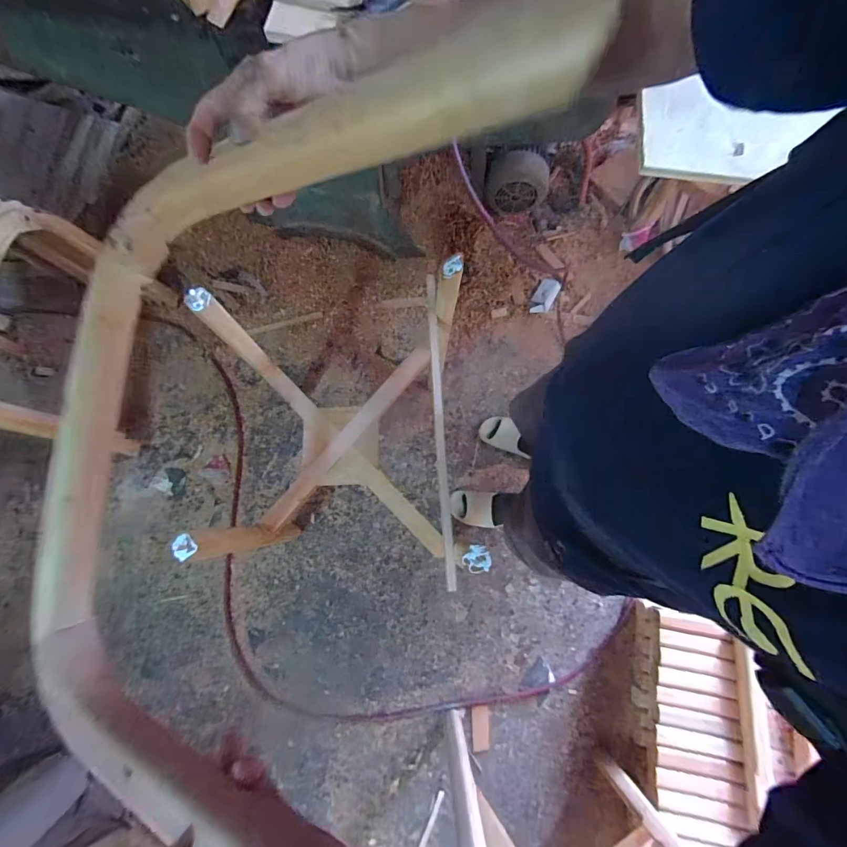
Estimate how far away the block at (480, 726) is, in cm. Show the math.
Edge pixels: (480, 706), (480, 753)
Actual size ≈ 13.5 cm
Apparent size = 753 − 706 = 47 px
Focal length ≈ 400 px
Distance from the camera = focal length × actual size / apparent size = 400 × 13.5 / 47 = 114.9 cm
